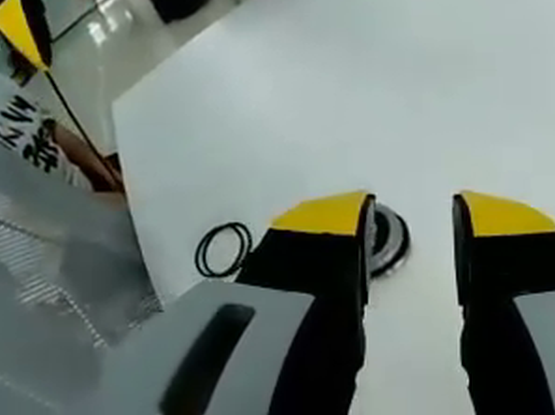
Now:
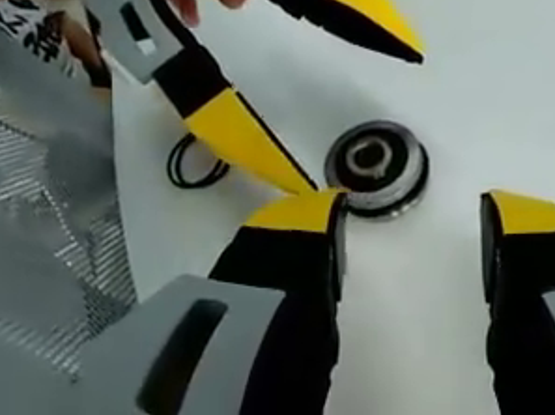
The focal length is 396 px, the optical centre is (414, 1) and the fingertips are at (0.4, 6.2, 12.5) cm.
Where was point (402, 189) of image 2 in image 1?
[390, 252]
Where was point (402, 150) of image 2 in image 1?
[385, 224]
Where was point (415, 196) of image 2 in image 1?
[402, 256]
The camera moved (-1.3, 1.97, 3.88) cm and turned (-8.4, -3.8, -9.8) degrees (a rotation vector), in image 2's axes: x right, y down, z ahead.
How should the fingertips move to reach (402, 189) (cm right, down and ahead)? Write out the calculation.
Match in image 1: (390, 252)
Lens distortion: too large to triangulate
Depth ~ 14.0 cm
Right of the camera ~ -0.5 cm
Down from the camera ~ 7.2 cm
Offset = (right, down, depth) - fingertips = (-0.5, 7.2, 14.0) - (0.4, 6.2, 12.5) = (-0.9, 1.0, 1.5) cm
Would closing now pinch that exact spot? maybe
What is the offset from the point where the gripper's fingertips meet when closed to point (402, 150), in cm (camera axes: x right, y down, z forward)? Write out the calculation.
Match in image 1: (385, 224)
Lens distortion: too large to triangulate
Depth ~ 15.1 cm
Right of the camera ~ -0.5 cm
Down from the camera ~ 6.0 cm
Offset = (right, down, depth) - fingertips = (-0.5, 6.0, 15.1) - (0.4, 6.2, 12.5) = (-0.9, -0.2, 2.6) cm
Would closing now pinch that exact spot? no
